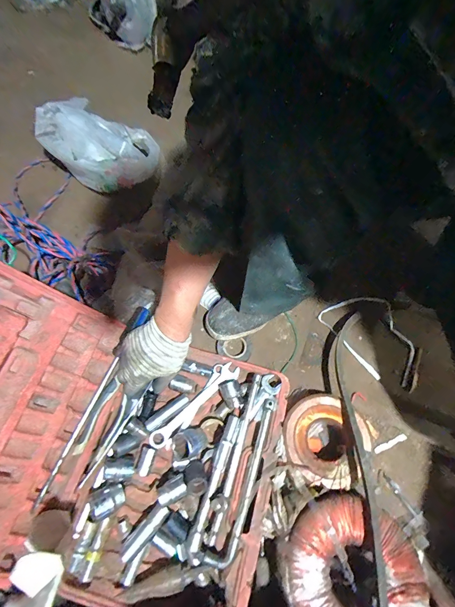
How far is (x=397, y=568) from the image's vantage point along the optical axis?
0.398 metres

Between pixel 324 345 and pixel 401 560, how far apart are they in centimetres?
32.6

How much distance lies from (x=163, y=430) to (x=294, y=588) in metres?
0.270

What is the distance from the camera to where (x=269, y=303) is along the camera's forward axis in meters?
0.497

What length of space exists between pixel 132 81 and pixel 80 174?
0.630m

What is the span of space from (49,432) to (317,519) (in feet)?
1.341

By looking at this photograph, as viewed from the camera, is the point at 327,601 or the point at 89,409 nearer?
the point at 327,601

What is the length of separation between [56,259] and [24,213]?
217 millimetres

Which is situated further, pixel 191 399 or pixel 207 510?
pixel 191 399

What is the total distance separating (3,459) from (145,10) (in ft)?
4.346

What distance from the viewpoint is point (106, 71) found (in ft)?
3.491

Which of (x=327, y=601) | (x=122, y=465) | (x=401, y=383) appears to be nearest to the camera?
(x=327, y=601)

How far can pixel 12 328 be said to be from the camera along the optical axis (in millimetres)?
441

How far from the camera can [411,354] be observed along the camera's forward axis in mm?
584

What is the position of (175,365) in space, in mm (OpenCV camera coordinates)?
(-79, 94, 460)

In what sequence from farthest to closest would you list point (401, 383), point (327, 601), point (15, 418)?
point (401, 383)
point (15, 418)
point (327, 601)

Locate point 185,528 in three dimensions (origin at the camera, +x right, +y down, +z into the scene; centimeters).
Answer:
(-6.2, 33.3, 44.7)

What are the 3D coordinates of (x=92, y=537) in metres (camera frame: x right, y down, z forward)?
(-0.203, 0.352, 0.456)

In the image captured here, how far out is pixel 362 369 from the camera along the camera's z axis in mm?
585

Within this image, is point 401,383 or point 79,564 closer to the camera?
point 79,564

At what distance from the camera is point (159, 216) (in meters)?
0.690

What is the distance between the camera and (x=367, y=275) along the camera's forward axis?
624 millimetres

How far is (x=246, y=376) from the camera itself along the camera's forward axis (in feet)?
1.831
